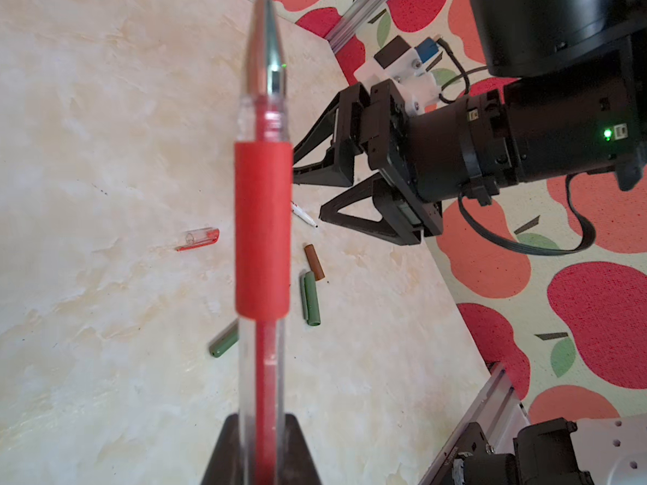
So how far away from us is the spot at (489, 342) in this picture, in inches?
30.4 inches
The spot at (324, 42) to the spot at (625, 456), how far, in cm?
76.8 centimeters
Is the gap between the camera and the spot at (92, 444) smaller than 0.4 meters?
Yes
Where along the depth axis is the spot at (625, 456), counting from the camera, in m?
0.376 meters
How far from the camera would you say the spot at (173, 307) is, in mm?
290 millimeters
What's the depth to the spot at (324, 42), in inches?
31.6 inches
